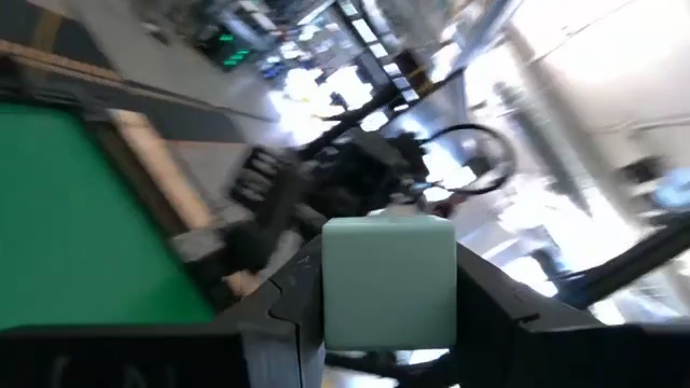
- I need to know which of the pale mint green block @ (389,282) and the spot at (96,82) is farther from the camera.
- The spot at (96,82)
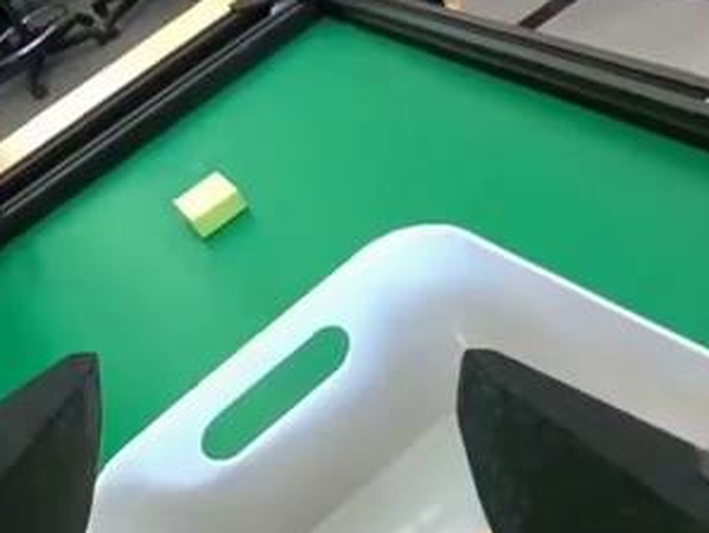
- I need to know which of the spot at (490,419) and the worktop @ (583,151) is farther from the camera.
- The worktop @ (583,151)
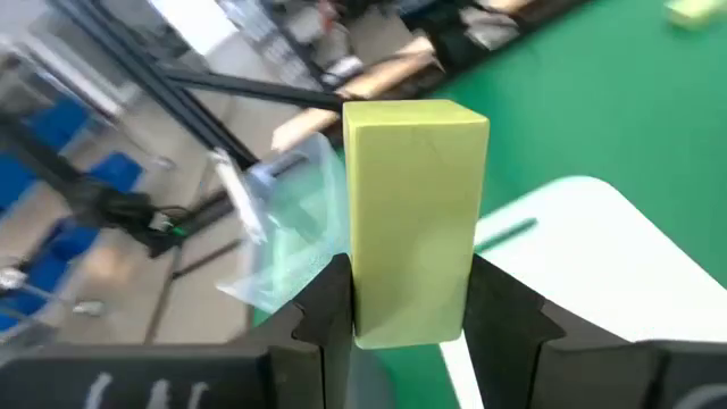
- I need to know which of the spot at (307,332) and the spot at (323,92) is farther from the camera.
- The spot at (323,92)
